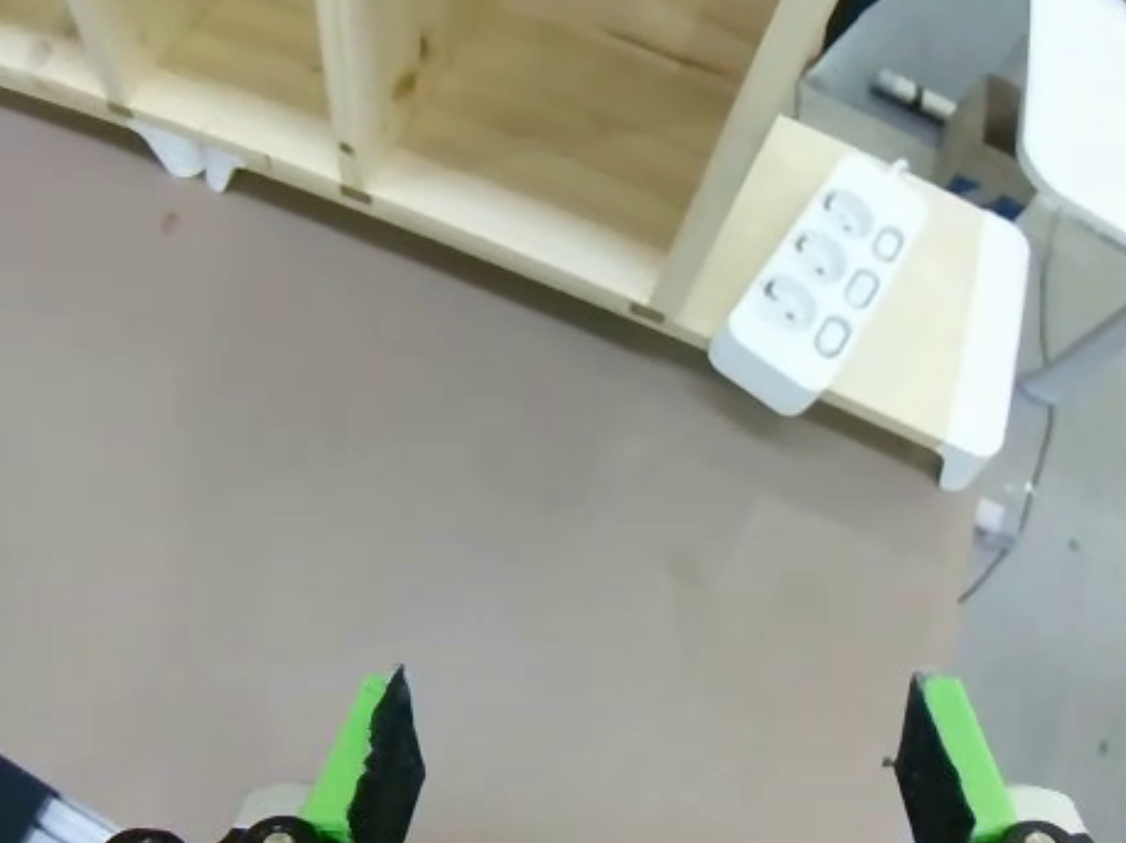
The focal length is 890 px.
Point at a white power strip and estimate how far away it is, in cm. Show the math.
Location: (822, 286)
Endpoints: (776, 248), (874, 313)
Size in pixels = √((874 - 776)² + (313 - 248)²) = 118 px
Real size ≈ 7.0 cm
Depth = focal length × real size / size in pixels = 890 × 7.0 / 118 = 52.8 cm
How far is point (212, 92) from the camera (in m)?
0.505
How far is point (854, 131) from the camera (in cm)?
188.5
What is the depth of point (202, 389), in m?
0.515
